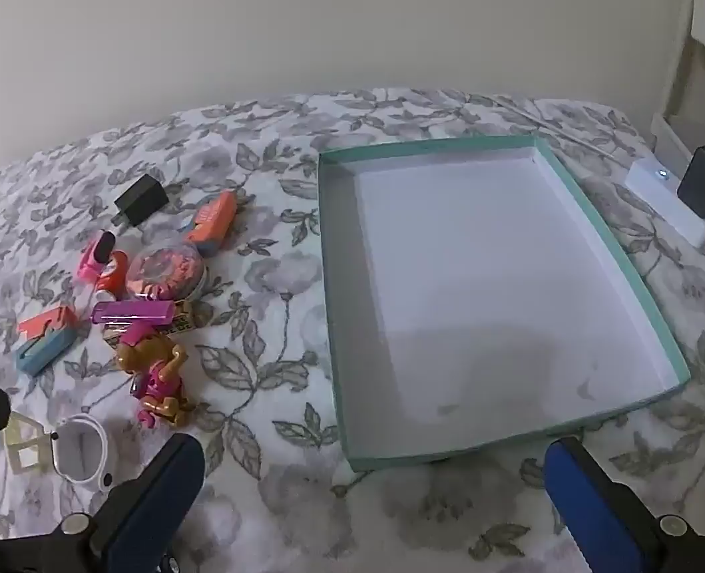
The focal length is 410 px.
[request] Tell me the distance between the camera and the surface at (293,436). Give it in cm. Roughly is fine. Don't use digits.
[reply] twenty-five centimetres
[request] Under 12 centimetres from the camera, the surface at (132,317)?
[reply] no
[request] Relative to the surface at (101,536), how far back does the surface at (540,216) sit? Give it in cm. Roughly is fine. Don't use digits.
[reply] twenty-nine centimetres
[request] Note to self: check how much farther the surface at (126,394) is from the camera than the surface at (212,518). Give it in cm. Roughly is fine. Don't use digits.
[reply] six centimetres
